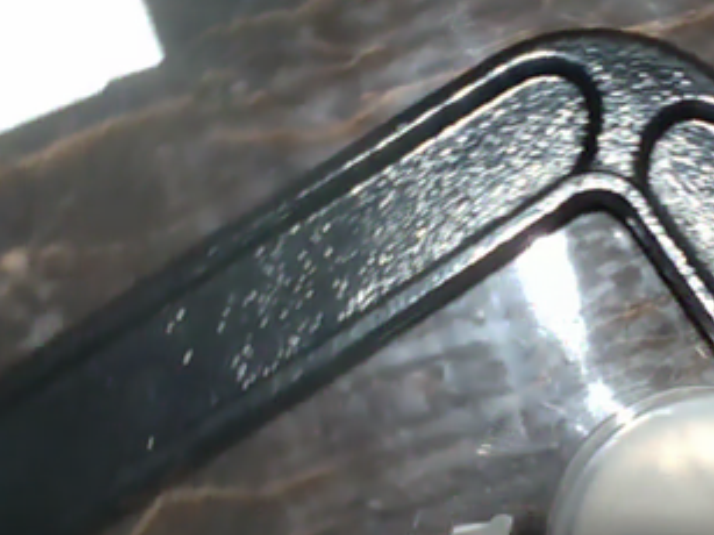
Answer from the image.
range to the point at (x=82, y=350): 283 mm.
depth of the point at (x=445, y=533): 270 mm.
the point at (x=691, y=98) range from camera: 255 mm.
